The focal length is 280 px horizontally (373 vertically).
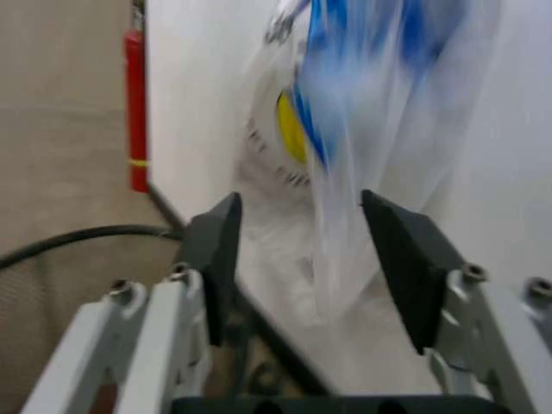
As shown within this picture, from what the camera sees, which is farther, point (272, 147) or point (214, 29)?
point (214, 29)

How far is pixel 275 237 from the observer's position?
0.457 m

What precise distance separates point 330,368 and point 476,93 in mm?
367

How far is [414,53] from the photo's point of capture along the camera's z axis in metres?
0.289

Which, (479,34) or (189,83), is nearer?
(479,34)

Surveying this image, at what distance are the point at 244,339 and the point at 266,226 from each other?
0.227 metres

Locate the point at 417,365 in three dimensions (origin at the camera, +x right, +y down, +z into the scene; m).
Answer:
(0.186, 0.150, 0.356)

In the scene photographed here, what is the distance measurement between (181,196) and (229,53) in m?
0.405

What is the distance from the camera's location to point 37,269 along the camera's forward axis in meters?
0.683

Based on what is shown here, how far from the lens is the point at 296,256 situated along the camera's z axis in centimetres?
46.0

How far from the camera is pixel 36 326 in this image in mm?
553

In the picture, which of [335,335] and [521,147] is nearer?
[521,147]

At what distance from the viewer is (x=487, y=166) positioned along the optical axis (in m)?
0.273

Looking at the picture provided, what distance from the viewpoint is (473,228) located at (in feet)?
0.950

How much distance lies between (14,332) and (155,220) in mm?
426

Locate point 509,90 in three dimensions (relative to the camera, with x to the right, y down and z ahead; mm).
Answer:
(217, -82, 254)

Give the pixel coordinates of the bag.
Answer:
(345, 155)

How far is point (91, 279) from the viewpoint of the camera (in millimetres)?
677
